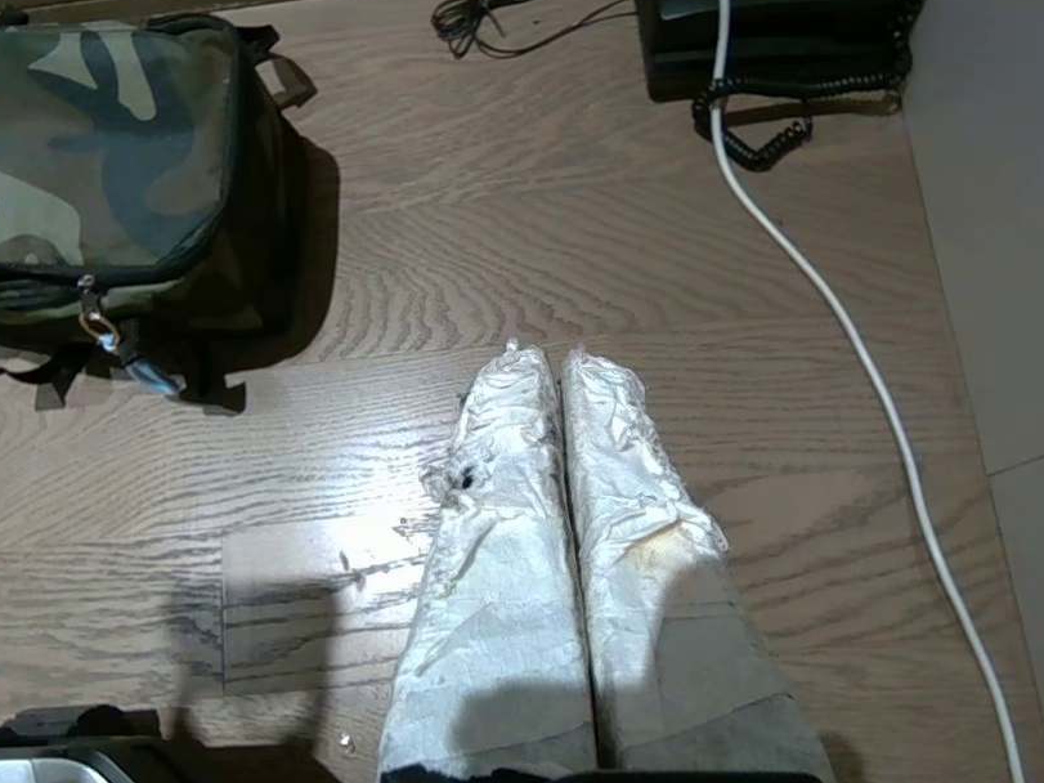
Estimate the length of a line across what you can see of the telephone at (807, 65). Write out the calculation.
Actual size ≈ 21.4 cm
Edges: (645, 65), (910, 65)
Apparent size = 910 - 645 = 265 px
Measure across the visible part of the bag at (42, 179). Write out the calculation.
Actual size ≈ 28.5 cm
Edges: (40, 384), (45, 26)
Apparent size = sqrt((45 - 40)^2 + (384 - 26)^2) = 358 px
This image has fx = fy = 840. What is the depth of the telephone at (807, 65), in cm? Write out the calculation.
Distance = focal length * actual size / apparent size = 840 * 21.4 / 265 = 67.8 cm
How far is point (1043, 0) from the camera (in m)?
0.52
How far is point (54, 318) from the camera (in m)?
0.58
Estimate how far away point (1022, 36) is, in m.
0.54
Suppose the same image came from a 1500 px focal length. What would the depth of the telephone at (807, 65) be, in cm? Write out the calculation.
Distance = focal length * actual size / apparent size = 1500 * 21.4 / 265 = 121.1 cm
